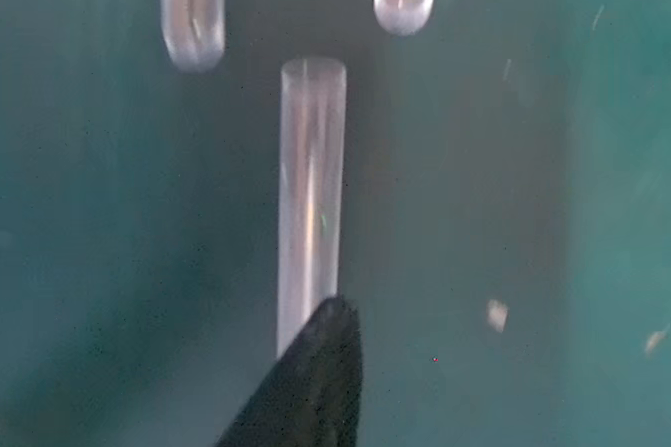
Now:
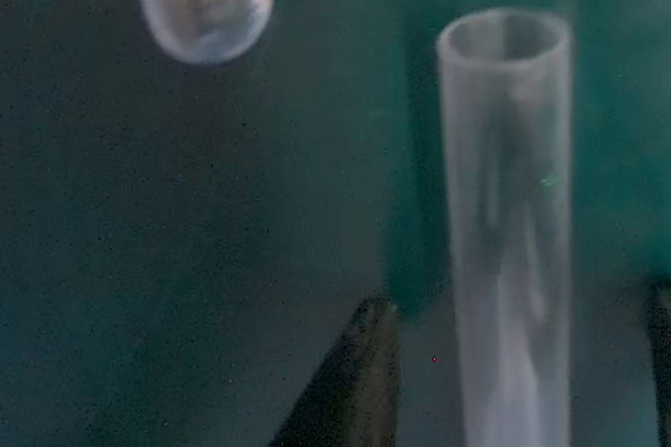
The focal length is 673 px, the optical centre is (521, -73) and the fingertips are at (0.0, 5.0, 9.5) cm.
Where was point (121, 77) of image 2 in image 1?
[158, 73]
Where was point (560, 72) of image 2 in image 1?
[339, 93]
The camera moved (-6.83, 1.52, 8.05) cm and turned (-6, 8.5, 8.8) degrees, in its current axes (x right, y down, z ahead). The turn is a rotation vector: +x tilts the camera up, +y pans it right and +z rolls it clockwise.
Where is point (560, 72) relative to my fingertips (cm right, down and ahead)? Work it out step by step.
Match in image 1: (339, 93)
Lens distortion: small
With the camera's turn undone = (339, 93) rotated by (6, -8.5, -8.8) degrees = (256, 60)
Shift in x = 256 - 560 = -304 px
Pixels from centre = 256 - 521 = -265 px
Depth = (focal length · move right - pixels from centre · move ahead) / shift = (673 · (-6.83) - (-265) · 8.05) / (-304) = (-4596.59 - (-2133.25)) / (-304) = -2463.34 / (-304) = 8.1 cm
Right of the camera ≈ 0.5 cm
Down from the camera ≈ 1.6 cm
Offset = (right, down, depth) - fingertips = (0.5, 1.6, 8.1) - (0.0, 5.0, 9.5) = (0.5, -3.4, -1.4) cm
Would the fingertips close on that exact spot? no
